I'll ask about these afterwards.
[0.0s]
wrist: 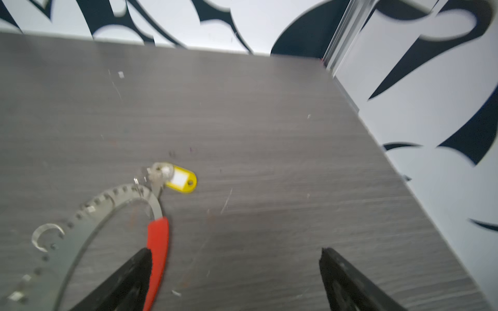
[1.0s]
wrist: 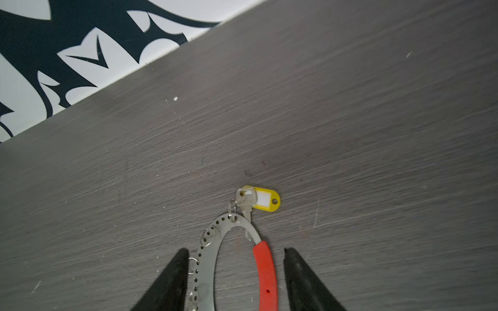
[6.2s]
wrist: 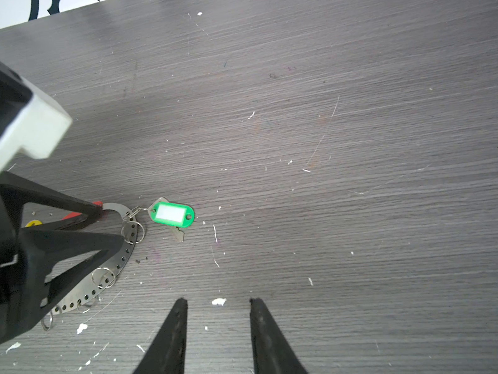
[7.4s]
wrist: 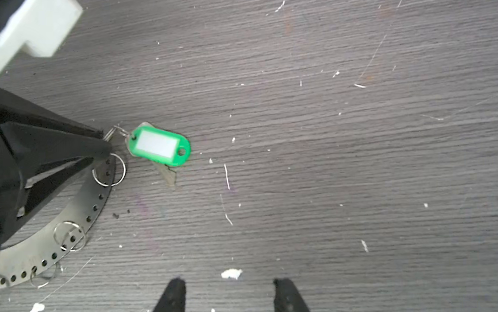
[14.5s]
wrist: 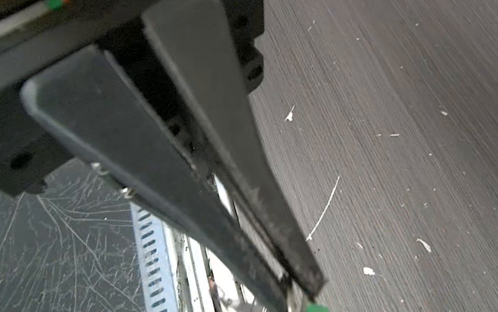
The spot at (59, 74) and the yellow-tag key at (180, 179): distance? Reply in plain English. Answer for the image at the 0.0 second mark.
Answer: Straight-line distance, the spot at (59, 74) to the yellow-tag key at (180, 179): 265 mm.
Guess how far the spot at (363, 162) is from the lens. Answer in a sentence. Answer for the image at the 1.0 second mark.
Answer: The scene depth at the spot at (363, 162) is 177 mm.
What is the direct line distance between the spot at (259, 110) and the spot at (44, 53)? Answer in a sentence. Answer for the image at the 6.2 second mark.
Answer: In the real scene, the spot at (259, 110) and the spot at (44, 53) are separated by 422 mm, point to point.
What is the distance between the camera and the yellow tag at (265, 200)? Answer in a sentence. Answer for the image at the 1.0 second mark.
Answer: The yellow tag at (265, 200) appears at a camera distance of 196 mm.
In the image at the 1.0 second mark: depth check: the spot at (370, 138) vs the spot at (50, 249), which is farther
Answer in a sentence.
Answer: Between the spot at (370, 138) and the spot at (50, 249), the one lying at greater depth is the spot at (50, 249).
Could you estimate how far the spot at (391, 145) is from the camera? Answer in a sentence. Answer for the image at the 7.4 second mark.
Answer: From the lens, the spot at (391, 145) is about 198 mm away.
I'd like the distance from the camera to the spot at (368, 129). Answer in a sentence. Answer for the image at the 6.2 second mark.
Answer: In camera coordinates, the spot at (368, 129) has a depth of 238 mm.
